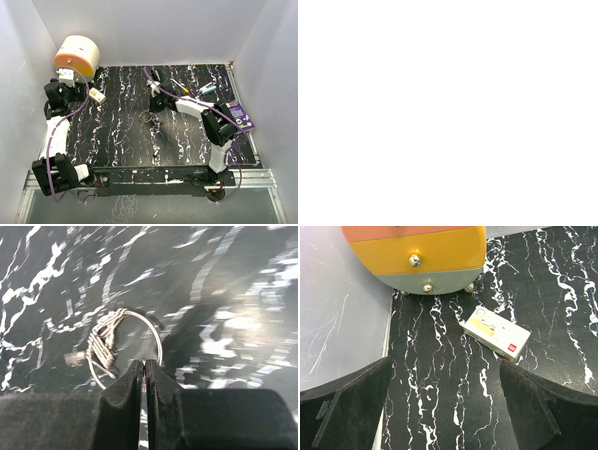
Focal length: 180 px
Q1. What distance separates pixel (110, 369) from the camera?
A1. It's roughly 19.9 centimetres from the lens.

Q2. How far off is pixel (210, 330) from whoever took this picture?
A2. Looks like 16.1 centimetres.

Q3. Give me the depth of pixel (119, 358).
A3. It's roughly 19.3 centimetres from the lens.

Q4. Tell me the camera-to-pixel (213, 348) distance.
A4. Pixel (213, 348) sits about 16.3 centimetres away.

